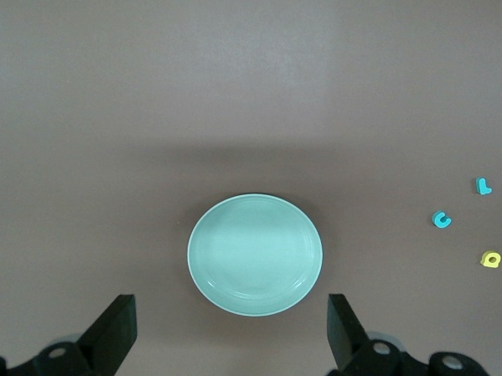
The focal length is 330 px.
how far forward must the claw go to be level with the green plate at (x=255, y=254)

13.0 in.

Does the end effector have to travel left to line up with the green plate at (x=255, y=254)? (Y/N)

N.

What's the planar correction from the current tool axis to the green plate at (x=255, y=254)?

Right by 0.5 in, down by 3.3 in.

